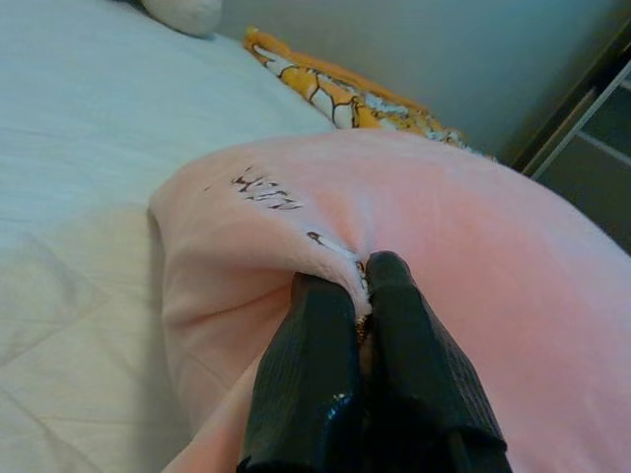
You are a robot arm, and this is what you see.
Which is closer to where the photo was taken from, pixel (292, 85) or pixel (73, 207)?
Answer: pixel (73, 207)
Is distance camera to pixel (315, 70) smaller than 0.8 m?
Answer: nope
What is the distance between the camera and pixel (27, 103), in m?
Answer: 0.43
